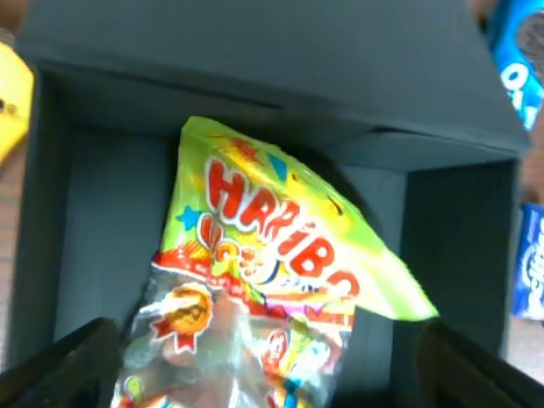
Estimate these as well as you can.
Work out how far the Haribo bag at column 263, row 264 is from the camera's viewpoint. I need it in centimeters. Digits only.
Answer: 17.5
Estimate the camera's range to the box floor at column 112, row 217. I need it in centimeters. Digits only.
Answer: 18.1
Which is nearest the camera out of the point at column 480, row 322 and the point at column 530, row 33?
Answer: point at column 480, row 322
Compute the depth of the point at column 121, row 252 in camera coordinates. I need it in centimeters. Digits only.
Answer: 18.2
Estimate the extra distance from the camera to the point at column 198, row 353 compared with the point at column 21, row 342. I need it in centimeters. Digits only.
Answer: 5.6
What's the depth to the point at column 121, row 323? I need it in centimeters. Digits only.
Answer: 18.3
Estimate the camera's range to the point at column 14, row 398. I need it in centimeters. Digits only.
Answer: 5.8
